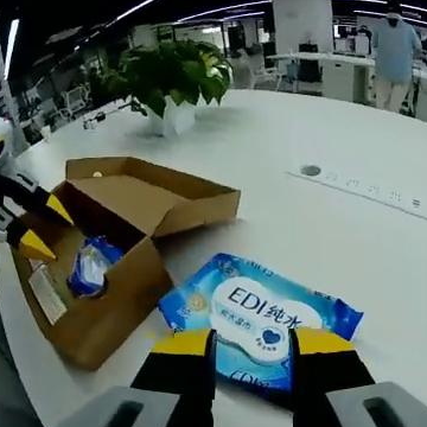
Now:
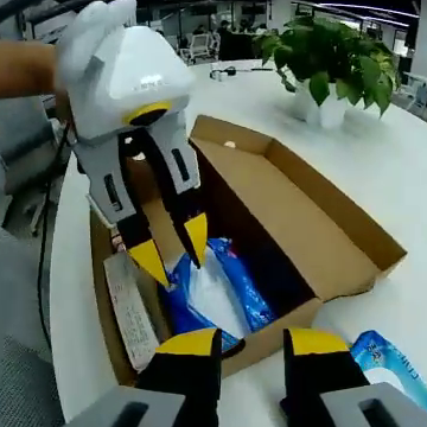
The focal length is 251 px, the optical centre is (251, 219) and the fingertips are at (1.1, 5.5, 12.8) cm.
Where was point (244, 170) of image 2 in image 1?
[109, 187]
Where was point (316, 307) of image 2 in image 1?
[150, 243]
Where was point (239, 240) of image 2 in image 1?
[112, 235]
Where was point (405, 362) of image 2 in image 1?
[256, 266]
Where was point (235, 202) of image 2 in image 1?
[103, 210]
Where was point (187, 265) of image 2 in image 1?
[80, 262]
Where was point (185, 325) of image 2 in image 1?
[83, 293]
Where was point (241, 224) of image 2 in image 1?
[108, 222]
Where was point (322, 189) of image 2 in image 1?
[165, 176]
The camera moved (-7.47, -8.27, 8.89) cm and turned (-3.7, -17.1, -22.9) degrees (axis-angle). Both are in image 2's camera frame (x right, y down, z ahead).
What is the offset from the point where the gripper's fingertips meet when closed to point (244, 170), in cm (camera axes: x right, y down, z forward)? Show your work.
In image 1: (109, 187)
Lens distortion: too large to triangulate
Depth by eye: about 33.3 cm
Right of the camera: about -0.9 cm
Down from the camera: about -6.7 cm
From the fingertips = (right, down, depth) - fingertips = (-0.9, -6.7, 33.3) - (1.1, 5.5, 12.8) = (-2.0, -12.2, 20.5) cm
If I closed now, would that point be between the fingertips? no
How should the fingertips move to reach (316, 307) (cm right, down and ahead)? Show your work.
In image 1: (150, 243)
Lens distortion: too large to triangulate
Depth by eye: about 17.0 cm
Right of the camera: about 4.7 cm
Down from the camera: about 6.4 cm
From the fingertips = (right, down, depth) - fingertips = (4.7, 6.4, 17.0) - (1.1, 5.5, 12.8) = (3.6, 0.9, 4.2) cm
If I closed now, would that point be between the fingertips? no
